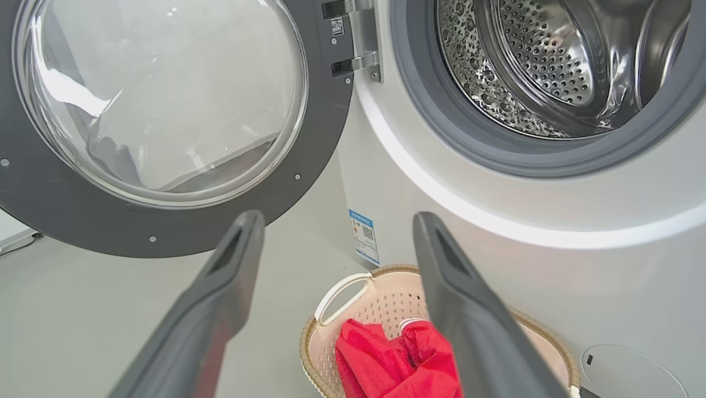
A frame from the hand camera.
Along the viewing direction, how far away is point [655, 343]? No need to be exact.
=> It's 0.40 m away.
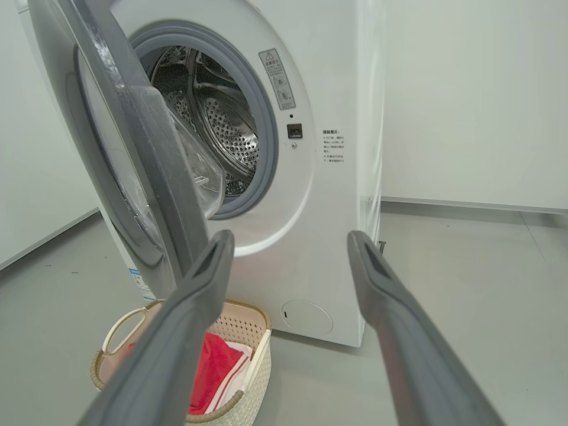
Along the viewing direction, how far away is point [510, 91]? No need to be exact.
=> It's 0.78 m away.
